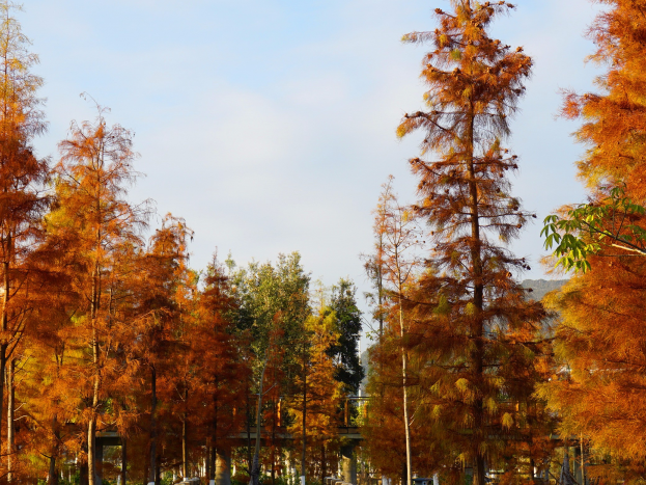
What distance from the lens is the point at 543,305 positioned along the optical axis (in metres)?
16.8

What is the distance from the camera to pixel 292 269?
57.0 m

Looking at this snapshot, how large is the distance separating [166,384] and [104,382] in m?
8.55

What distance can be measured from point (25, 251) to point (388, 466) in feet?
52.0

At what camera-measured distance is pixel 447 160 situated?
17.0 meters

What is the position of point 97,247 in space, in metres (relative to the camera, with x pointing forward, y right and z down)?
(21.23, -6.11, 0.14)

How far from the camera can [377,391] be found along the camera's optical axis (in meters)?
25.7

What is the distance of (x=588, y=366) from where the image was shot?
47.1 ft

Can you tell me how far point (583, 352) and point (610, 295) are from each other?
1.51 m

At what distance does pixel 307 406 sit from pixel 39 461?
20.6 meters

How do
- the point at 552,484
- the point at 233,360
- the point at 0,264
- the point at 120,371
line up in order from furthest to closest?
the point at 233,360 → the point at 552,484 → the point at 120,371 → the point at 0,264

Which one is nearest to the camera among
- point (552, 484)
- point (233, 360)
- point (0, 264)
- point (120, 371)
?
point (0, 264)

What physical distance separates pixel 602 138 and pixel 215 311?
64.5 feet

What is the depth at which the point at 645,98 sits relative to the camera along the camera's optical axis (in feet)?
47.6

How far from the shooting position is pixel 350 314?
5818 centimetres

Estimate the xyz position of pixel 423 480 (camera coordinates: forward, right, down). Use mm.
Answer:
(46878, 6103, 14403)

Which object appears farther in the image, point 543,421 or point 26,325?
point 543,421

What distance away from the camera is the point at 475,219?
16693 millimetres

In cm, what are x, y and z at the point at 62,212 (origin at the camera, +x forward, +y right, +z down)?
(2140, -712, -82)

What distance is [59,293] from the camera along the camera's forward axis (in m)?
16.8

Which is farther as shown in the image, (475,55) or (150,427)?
(150,427)

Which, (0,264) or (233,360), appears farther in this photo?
(233,360)

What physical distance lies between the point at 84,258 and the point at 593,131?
13.3 meters
